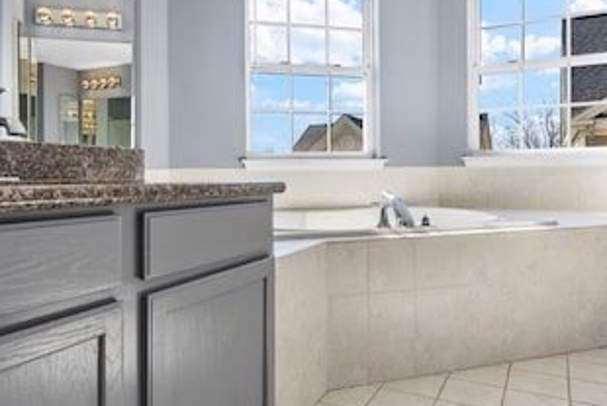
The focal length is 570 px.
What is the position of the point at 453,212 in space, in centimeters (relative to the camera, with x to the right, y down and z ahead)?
(88, 4, 344)

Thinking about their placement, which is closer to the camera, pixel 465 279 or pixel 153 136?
pixel 465 279

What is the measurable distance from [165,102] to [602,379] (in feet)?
8.08

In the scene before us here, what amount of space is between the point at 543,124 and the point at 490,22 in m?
0.76

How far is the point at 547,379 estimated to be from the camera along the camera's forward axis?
2351 millimetres

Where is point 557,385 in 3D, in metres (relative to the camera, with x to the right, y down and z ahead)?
(0.96, 0.67, 2.29)

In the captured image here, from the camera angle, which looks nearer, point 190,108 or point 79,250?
point 79,250

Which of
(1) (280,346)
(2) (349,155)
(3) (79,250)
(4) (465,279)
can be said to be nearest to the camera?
(3) (79,250)

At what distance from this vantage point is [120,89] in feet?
5.96

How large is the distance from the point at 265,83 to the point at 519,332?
1.98 meters

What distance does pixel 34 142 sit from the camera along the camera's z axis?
150 cm

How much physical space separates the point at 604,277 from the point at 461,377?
2.91 ft

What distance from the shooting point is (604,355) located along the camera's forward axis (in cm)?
262

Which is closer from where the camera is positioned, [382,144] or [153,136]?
[153,136]

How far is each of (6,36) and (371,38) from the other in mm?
2665

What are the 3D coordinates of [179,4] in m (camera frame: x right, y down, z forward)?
(-0.73, -1.16, 3.16)

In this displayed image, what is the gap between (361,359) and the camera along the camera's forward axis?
7.46 ft

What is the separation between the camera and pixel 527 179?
357cm

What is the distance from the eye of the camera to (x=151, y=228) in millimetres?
1150

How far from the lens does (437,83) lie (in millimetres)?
3850

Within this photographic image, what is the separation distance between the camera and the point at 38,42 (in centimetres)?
155

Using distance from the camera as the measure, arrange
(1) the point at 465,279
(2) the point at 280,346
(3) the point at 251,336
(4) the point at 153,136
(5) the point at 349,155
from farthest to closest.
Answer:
(5) the point at 349,155
(4) the point at 153,136
(1) the point at 465,279
(2) the point at 280,346
(3) the point at 251,336

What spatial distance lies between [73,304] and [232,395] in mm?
624
